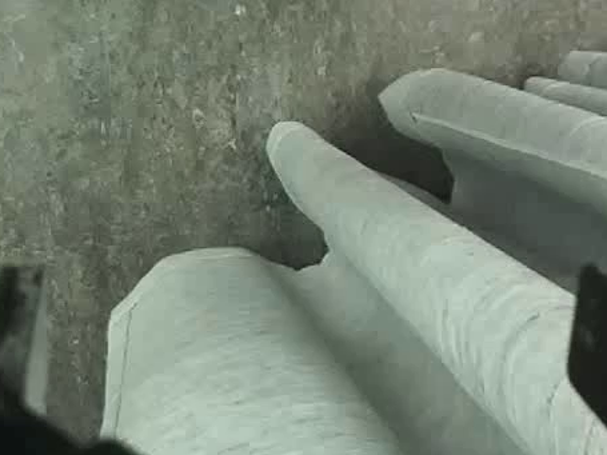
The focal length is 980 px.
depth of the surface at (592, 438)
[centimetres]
46.7 centimetres
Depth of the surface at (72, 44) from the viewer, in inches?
56.5 inches
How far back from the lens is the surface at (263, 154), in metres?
1.462 metres
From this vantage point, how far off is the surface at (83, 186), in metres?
1.460 metres
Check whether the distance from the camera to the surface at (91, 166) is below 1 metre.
No
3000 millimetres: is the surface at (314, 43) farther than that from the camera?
No
